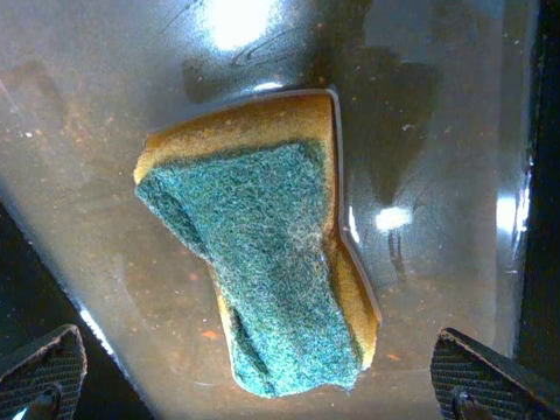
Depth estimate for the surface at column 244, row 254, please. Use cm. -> 10.2 centimeters.
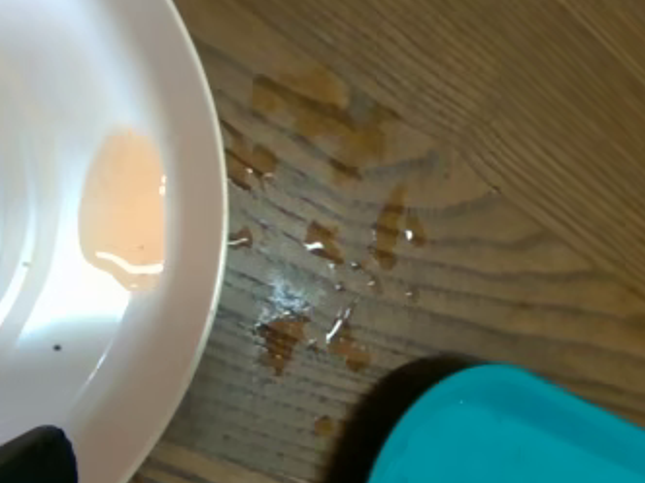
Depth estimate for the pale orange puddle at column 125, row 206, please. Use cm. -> 16.9 centimeters.
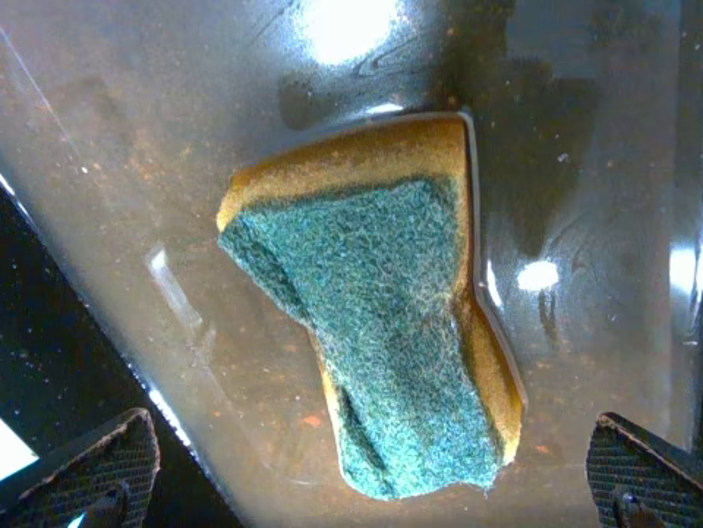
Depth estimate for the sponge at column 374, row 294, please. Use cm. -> 9.8 centimeters.
